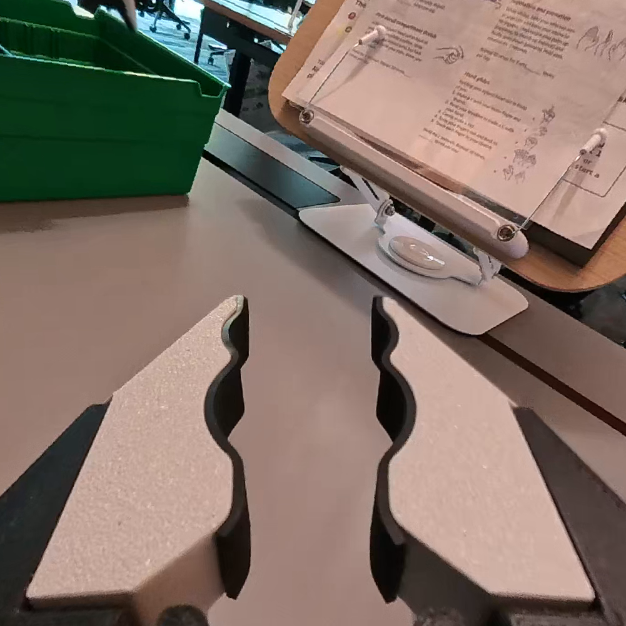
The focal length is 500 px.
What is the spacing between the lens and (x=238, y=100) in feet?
8.601

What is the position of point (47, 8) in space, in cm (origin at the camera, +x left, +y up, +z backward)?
(25.2, 28.6, -49.6)

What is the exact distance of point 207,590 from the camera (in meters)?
0.070

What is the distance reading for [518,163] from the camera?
14.44 inches

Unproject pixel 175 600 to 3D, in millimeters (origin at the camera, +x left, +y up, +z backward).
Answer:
(18, -38, -64)

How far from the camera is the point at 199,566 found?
2.62 inches

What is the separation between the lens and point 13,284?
0.983ft

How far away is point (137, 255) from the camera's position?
0.372 meters

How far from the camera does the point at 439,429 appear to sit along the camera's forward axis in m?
0.086

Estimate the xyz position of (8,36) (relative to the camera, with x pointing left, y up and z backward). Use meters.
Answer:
(0.281, 0.252, -0.481)

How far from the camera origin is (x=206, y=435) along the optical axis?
84mm

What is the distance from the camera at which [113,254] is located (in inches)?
14.20
